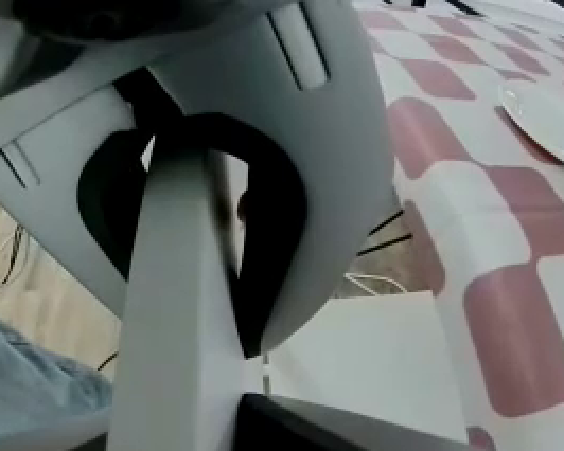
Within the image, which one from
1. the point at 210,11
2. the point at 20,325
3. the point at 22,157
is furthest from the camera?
the point at 20,325

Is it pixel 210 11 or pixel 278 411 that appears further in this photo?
pixel 278 411

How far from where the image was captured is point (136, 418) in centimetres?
4.3

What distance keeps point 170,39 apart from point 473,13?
1.29 m

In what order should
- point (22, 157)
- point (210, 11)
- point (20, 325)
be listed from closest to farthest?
point (210, 11) < point (22, 157) < point (20, 325)

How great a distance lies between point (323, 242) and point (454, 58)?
393 millimetres

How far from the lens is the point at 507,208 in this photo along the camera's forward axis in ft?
0.70

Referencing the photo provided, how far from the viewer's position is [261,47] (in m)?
0.06

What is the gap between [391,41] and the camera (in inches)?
14.82

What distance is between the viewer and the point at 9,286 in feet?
2.85

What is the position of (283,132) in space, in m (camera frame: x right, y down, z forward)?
(0.001, -0.023, 0.077)

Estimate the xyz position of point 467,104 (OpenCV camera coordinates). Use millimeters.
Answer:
(183, -116, 293)

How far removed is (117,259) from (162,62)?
64 mm

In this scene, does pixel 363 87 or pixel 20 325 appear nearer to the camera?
pixel 363 87

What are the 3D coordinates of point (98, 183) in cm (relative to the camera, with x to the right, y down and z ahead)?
(-5.5, -1.3, 8.6)

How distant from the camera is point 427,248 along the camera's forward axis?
0.23 metres

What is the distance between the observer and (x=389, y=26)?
411 mm

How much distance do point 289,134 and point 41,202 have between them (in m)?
0.08

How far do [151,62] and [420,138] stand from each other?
24.8 centimetres

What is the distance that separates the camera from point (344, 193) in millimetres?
89

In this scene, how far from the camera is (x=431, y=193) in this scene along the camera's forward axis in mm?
238

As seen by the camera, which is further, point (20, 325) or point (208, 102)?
point (20, 325)
